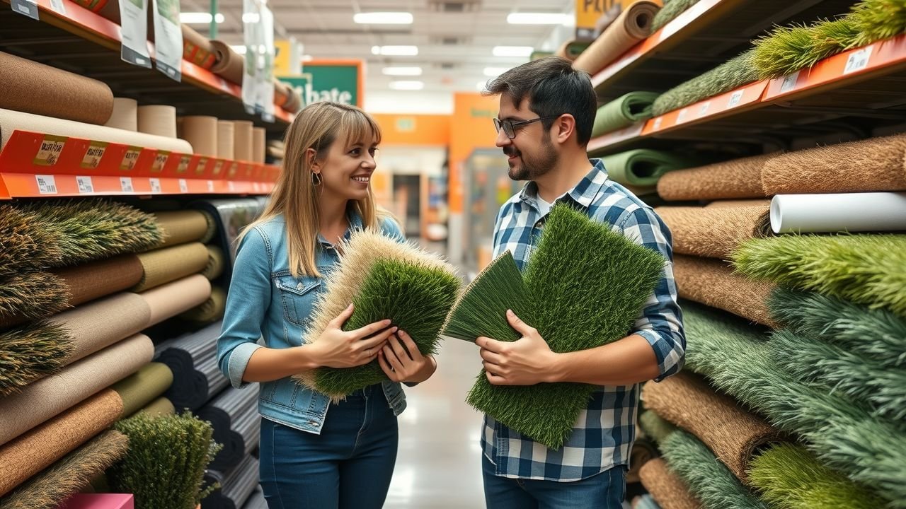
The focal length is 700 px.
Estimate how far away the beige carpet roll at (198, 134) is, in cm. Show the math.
Edges: (199, 115), (199, 154)
Actual size ≈ 16.0 cm
Size in pixels = 154 - 115 = 39 px
Depth = focal length · actual size / size in pixels = 700 · 16.0 / 39 = 287.2 cm
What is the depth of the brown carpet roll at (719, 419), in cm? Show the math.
Edges: (647, 382), (749, 460)
Actual size ≈ 34.2 cm
Size in pixels = √((749 - 647)² + (460 - 382)²) = 128 px
Depth = focal length · actual size / size in pixels = 700 · 34.2 / 128 = 187.0 cm
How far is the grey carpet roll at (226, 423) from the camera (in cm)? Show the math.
Edges: (228, 388), (228, 472)
Actual size ≈ 31.4 cm
Size in pixels = 472 - 388 = 84 px
Depth = focal length · actual size / size in pixels = 700 · 31.4 / 84 = 261.7 cm
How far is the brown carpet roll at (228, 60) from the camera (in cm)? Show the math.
Edges: (210, 40), (241, 85)
Actual size ≈ 22.1 cm
Size in pixels = √((241 - 210)² + (85 - 40)²) = 55 px
Depth = focal length · actual size / size in pixels = 700 · 22.1 / 55 = 281.3 cm
